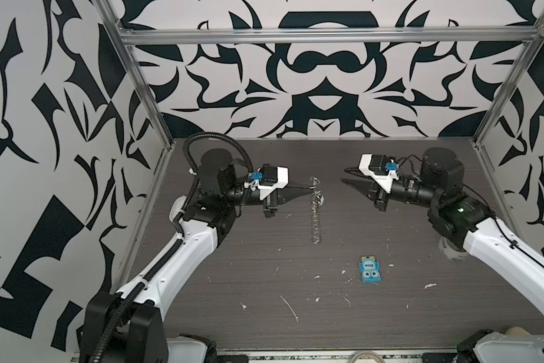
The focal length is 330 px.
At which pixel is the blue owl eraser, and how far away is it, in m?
(370, 269), 0.899 m
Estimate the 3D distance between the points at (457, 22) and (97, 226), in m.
1.143
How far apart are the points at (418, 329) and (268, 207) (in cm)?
50.6
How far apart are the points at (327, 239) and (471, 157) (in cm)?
65.4
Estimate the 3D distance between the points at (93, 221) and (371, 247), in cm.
76.0
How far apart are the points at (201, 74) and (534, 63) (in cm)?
103.0
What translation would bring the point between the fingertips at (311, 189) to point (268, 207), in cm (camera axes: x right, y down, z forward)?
-8.3, 3.3, -5.1
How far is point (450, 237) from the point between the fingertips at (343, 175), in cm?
24.0
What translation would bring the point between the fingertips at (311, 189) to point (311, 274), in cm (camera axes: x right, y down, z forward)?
0.0, 24.4, 21.9
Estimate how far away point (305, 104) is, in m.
1.151
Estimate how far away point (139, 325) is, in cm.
40.8
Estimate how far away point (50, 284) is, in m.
0.706
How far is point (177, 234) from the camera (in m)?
0.547
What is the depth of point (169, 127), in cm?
122.2
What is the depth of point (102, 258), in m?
0.904
